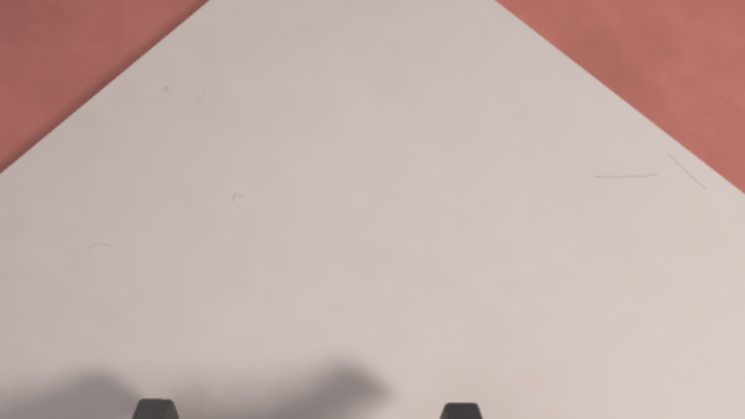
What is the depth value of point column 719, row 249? 16.3 cm
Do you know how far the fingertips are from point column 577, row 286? 11.3 cm
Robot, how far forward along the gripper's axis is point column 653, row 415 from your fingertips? 1.2 cm
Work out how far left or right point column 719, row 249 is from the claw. right: 16.7 cm
